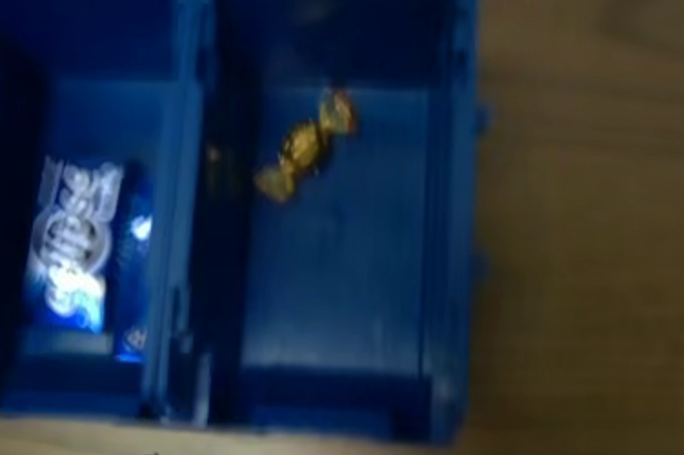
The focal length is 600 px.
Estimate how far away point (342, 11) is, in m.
0.228
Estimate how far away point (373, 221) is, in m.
0.275
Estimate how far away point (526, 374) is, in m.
0.267
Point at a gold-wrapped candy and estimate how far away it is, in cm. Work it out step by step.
Location: (306, 146)
Edges: (265, 191), (350, 102)
Span in pixels = √((350 - 265)² + (191 - 102)²) = 123 px
True span ≈ 5.8 cm
Distance = focal length · true span / span in pixels = 600 · 5.8 / 123 = 28.3 cm
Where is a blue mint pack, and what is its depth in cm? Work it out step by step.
Location: (71, 239)
Edges: (62, 326), (82, 160)
Span in pixels = √((82 - 62)² + (326 - 160)²) = 167 px
True span ≈ 7.3 cm
Distance = focal length · true span / span in pixels = 600 · 7.3 / 167 = 26.2 cm
